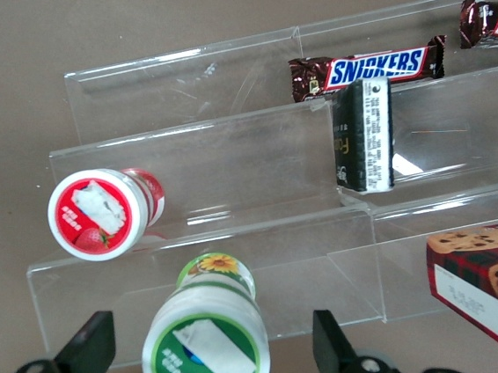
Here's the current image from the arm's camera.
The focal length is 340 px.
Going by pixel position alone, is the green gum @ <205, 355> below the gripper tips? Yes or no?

yes

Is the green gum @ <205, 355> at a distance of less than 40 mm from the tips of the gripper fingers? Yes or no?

yes

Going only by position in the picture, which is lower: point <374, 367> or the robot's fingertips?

point <374, 367>

